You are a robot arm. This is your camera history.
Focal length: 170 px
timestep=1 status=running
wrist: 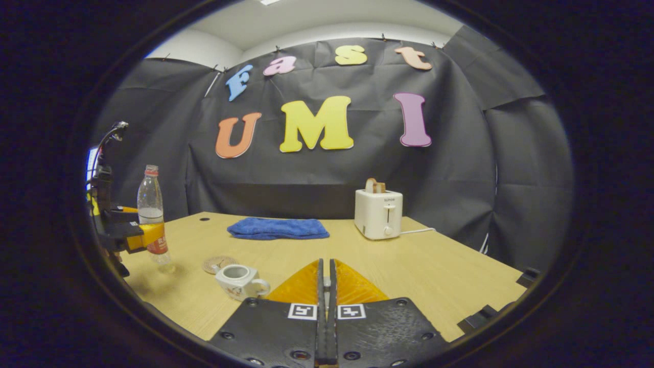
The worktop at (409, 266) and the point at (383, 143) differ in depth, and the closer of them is the worktop at (409, 266).
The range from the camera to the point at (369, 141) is 0.68 m.
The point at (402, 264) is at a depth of 0.35 m.
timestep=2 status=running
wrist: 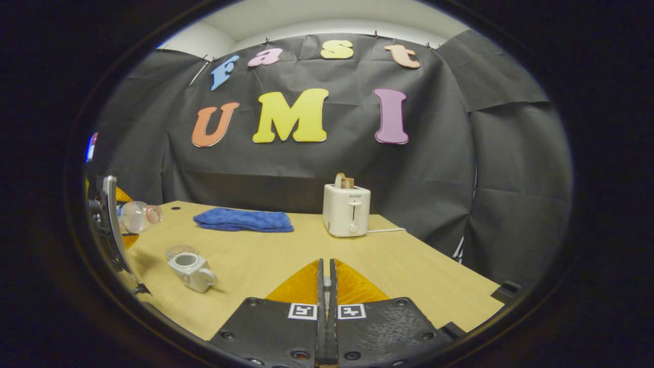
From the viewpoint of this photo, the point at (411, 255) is 0.38 m away.
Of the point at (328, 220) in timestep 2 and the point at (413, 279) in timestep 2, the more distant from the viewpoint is the point at (328, 220) in timestep 2.
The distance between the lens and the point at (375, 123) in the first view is 0.66 m.
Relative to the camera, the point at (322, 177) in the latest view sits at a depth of 0.72 m.
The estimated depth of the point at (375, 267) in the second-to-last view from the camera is 0.35 m.
